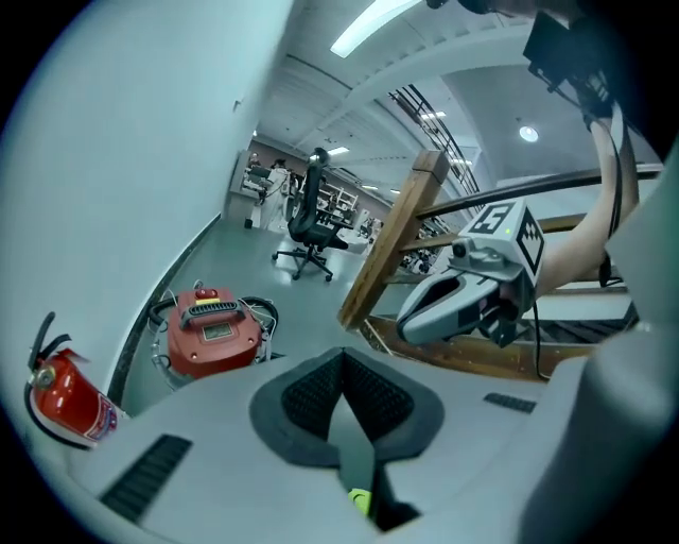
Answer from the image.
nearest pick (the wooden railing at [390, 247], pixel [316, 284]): wooden railing at [390, 247]
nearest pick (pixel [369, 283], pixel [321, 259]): pixel [369, 283]
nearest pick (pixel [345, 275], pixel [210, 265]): pixel [210, 265]
